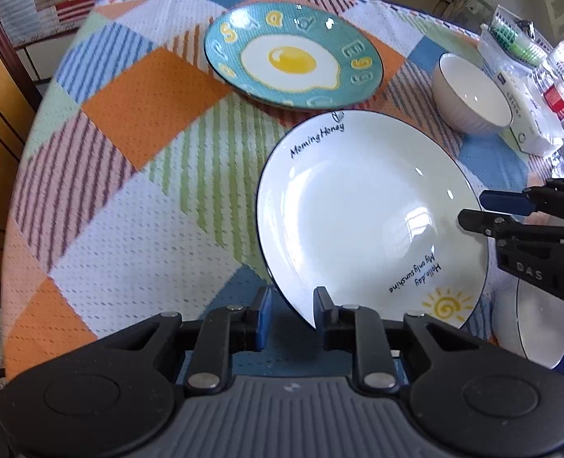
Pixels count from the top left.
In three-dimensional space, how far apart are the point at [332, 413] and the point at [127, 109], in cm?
30.8cm or so.
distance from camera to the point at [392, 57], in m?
Its depth is about 0.354m.
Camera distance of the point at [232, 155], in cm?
The camera is 25.7cm from the point at [232, 155].
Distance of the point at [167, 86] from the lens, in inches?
Depth: 10.8in.
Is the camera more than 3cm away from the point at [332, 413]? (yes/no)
yes
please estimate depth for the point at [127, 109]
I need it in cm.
The point at [127, 109] sits about 25.8cm away.
